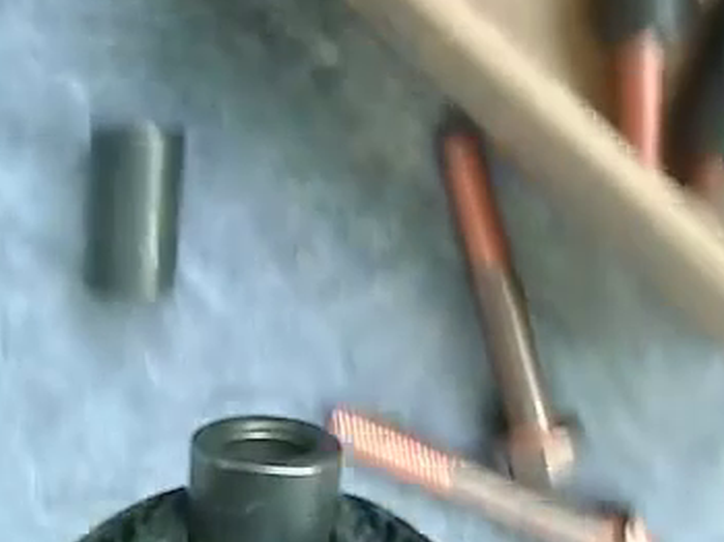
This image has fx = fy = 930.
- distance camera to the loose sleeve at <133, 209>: 18 cm.
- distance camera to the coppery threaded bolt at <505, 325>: 19 cm.
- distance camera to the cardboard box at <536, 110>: 14 cm.
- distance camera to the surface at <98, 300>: 19 cm.
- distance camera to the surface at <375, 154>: 19 cm.
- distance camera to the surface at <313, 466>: 11 cm.
